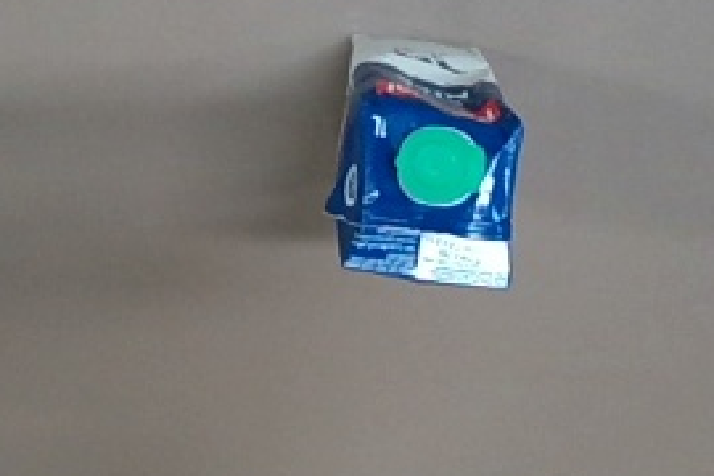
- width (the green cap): 3.5 centimetres
